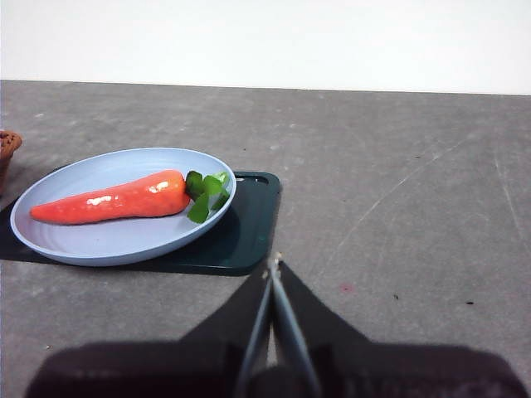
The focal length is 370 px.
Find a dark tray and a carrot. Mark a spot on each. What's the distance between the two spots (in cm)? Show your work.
Dark tray: at (235, 246), depth: about 32.2 cm
Carrot: at (155, 195), depth: about 33.4 cm
Gap in the image plane: about 8.5 cm
Depth gap = 33.4 - 32.2 = 1.2 cm
Straight-line distance = sqrt(gap in the image plane^2 + depth gap^2) = sqrt(8.5^2 + 1.2^2) = 8.6 cm
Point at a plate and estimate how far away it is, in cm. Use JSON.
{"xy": [126, 240], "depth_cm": 32.6}
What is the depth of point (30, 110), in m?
0.624
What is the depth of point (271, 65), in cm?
71.0
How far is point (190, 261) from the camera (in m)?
0.303
